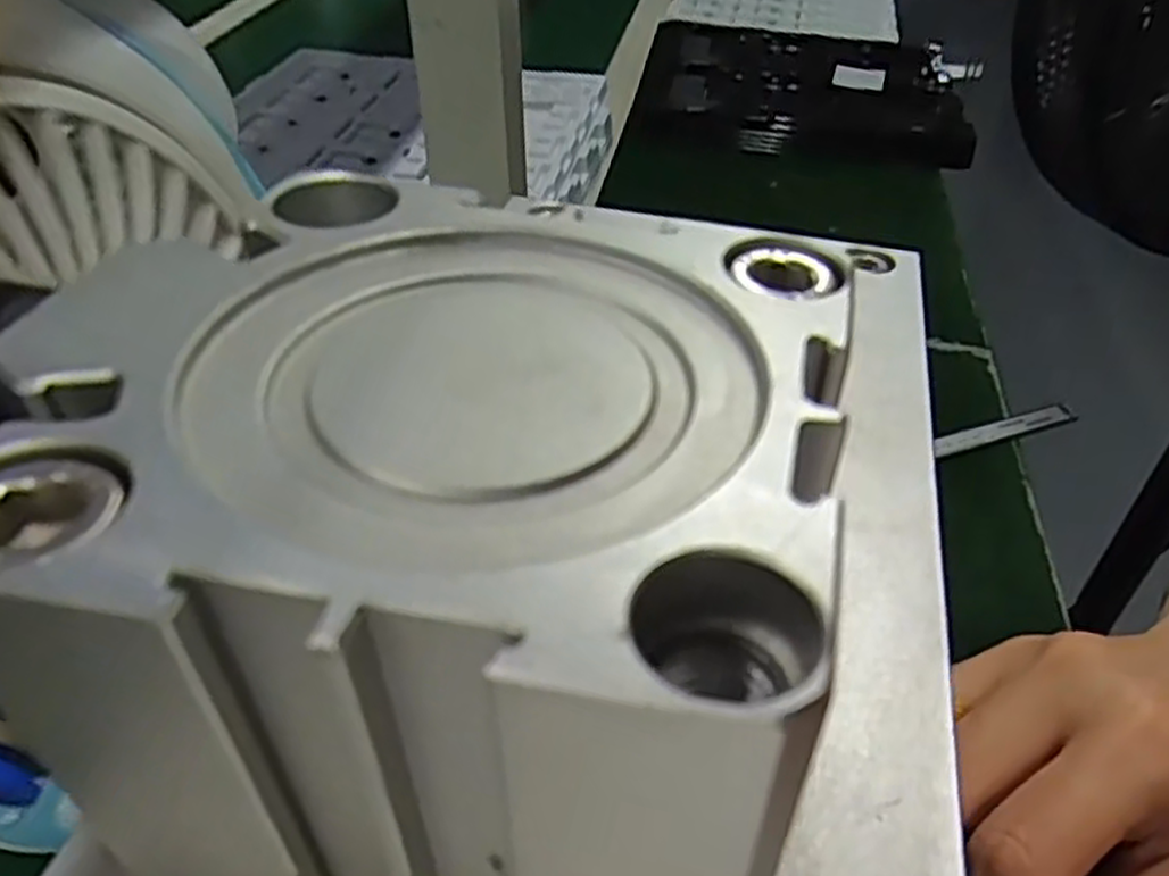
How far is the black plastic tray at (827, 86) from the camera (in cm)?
93.5
